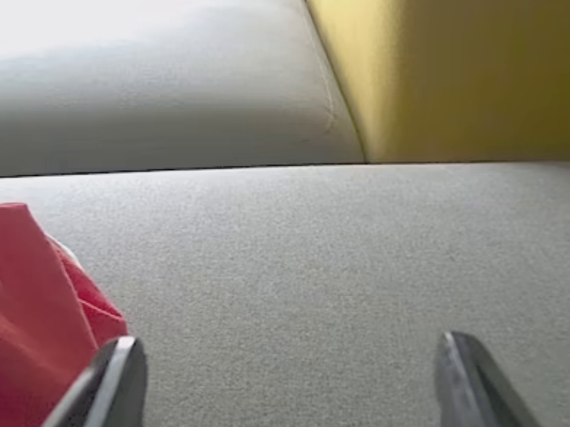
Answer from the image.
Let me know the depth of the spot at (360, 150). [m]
0.735 m
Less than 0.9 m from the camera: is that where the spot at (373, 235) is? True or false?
true
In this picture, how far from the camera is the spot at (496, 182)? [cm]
47.9 cm
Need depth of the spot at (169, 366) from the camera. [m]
0.288 m
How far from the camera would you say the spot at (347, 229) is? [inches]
15.8 in
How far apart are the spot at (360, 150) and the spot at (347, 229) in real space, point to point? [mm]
345 mm
